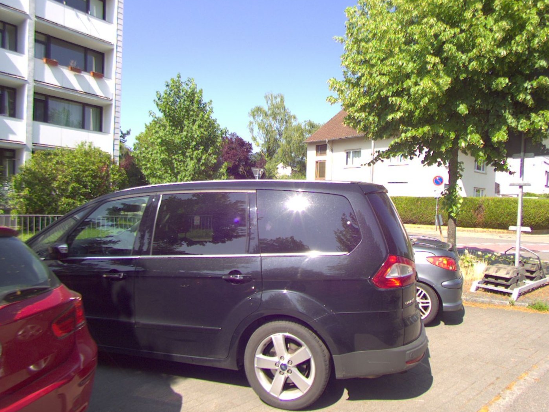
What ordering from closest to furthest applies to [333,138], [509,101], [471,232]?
[509,101]
[471,232]
[333,138]

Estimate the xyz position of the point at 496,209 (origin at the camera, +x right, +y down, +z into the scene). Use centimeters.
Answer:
(1183, 18, 2117)

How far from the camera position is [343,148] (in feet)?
113

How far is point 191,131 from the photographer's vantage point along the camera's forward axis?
15.9m

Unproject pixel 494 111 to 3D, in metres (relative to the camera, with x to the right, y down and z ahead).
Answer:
(3.94, -1.64, 7.12)

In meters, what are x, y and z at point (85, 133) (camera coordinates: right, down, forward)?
(-9.07, -3.32, 18.60)

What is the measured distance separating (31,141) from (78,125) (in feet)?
10.1

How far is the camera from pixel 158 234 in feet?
10.9

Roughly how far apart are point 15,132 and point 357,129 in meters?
14.9

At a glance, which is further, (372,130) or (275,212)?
(372,130)

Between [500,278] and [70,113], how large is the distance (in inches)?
769

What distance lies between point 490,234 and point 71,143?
2131 cm

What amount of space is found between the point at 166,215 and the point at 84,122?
62.0 ft

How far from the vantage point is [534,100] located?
6911mm

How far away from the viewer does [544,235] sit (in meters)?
20.9

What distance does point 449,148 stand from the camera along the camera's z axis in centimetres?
751

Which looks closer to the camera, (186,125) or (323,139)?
(186,125)

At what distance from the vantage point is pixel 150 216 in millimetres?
3389

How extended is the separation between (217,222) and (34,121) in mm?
17291

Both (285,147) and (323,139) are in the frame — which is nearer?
(323,139)

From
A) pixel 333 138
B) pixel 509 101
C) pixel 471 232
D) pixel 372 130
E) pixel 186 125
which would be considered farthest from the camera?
pixel 333 138

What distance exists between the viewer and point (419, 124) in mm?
7592

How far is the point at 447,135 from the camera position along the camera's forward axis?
7.44 m
